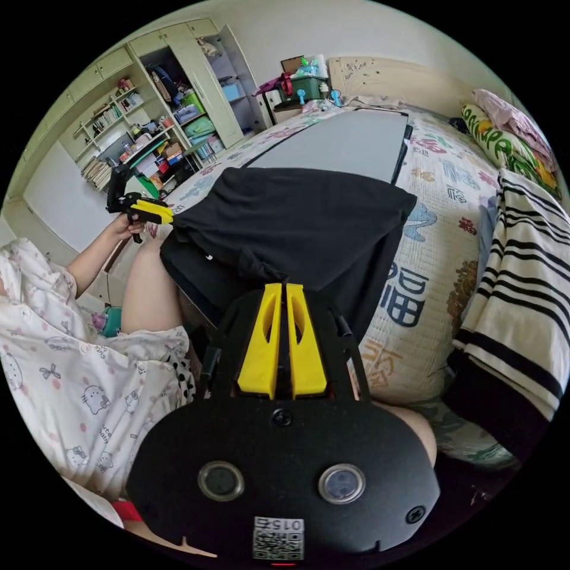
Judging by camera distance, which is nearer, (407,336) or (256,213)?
(407,336)

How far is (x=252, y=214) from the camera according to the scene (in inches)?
19.37

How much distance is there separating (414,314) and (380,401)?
0.211 m

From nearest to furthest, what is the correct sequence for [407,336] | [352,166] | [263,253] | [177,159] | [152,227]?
1. [407,336]
2. [263,253]
3. [352,166]
4. [152,227]
5. [177,159]

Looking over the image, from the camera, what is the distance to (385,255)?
0.369 m

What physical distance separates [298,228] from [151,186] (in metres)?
4.121

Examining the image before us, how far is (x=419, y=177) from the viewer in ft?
1.521

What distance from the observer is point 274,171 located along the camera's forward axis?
1.862 ft

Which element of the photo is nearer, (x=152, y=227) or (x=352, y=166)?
(x=352, y=166)

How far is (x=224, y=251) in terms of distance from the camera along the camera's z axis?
1.504ft

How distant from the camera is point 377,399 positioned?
30.3 centimetres

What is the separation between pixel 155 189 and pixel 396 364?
14.722ft

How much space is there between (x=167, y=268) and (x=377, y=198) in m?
0.792

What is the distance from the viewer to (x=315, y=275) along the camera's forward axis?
0.362 meters

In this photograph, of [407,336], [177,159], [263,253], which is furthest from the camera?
[177,159]

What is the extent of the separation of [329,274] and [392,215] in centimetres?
25.2

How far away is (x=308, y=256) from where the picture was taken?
15.08 inches

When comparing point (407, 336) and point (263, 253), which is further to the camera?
point (263, 253)

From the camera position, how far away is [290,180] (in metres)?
0.526

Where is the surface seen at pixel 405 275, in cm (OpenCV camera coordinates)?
(28.8, -3.3, 34.3)

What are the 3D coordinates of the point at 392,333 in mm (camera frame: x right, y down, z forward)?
(224, 94, 306)

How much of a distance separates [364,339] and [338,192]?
0.419 m

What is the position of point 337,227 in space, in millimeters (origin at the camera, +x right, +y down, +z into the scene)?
(131, -156, 399)
